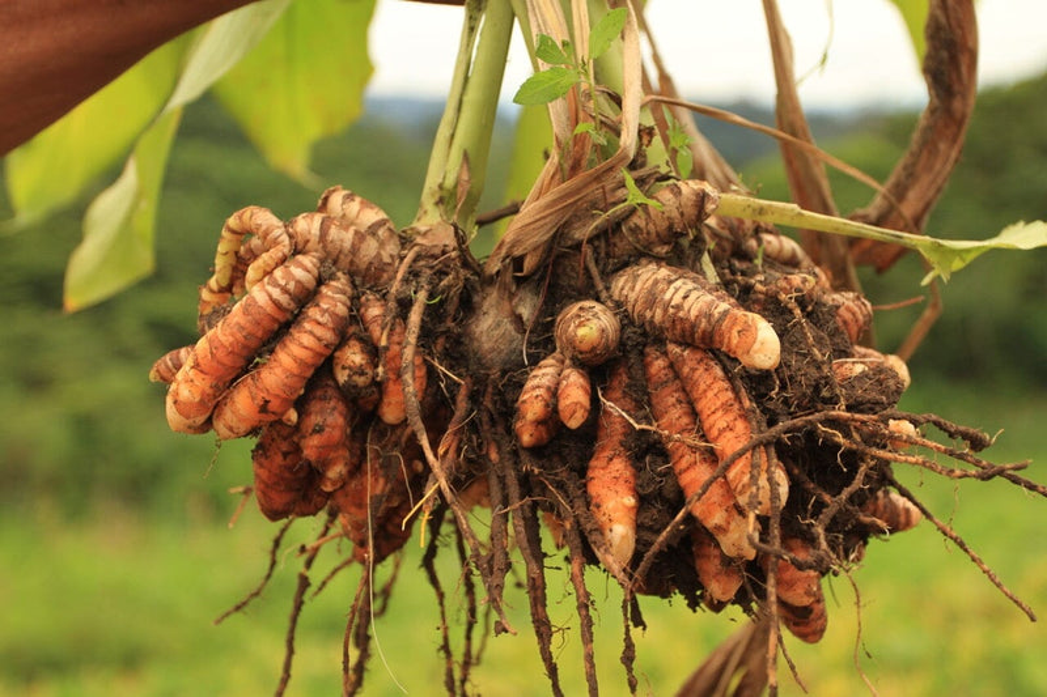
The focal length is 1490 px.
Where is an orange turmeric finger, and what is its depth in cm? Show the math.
Position in the image: (694, 457)
Endpoints: (647, 347), (738, 556)
Size in the image = sqrt((738 - 647)^2 + (556 - 347)^2) = 228 px
Real size: about 7.2 cm
Depth = focal length * real size / size in the image = 1490 * 7.2 / 228 = 47.1 cm
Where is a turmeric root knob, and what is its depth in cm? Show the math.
Position in the image: (237, 343)
Endpoints: (168, 424), (312, 256)
Size in the image = sqrt((312 - 168)^2 + (424 - 256)^2) = 221 px
Real size: about 7.2 cm
Depth = focal length * real size / size in the image = 1490 * 7.2 / 221 = 48.5 cm
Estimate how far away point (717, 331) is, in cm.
46.3
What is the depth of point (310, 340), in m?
0.48
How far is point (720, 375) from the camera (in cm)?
47.3
